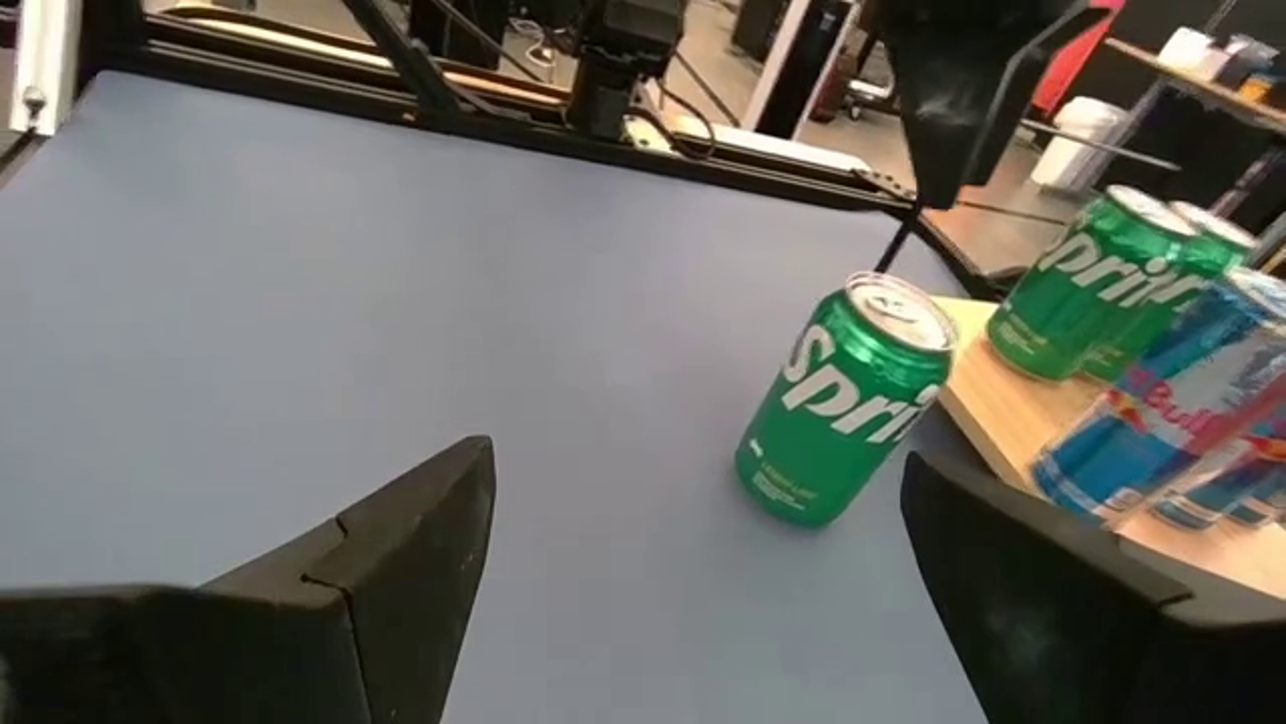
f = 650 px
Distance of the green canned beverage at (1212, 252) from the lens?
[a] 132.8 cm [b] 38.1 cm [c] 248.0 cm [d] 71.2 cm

[b]

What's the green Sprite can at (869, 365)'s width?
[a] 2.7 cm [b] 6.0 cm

[b]

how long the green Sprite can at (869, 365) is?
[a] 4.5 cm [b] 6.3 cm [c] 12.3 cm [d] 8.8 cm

[c]

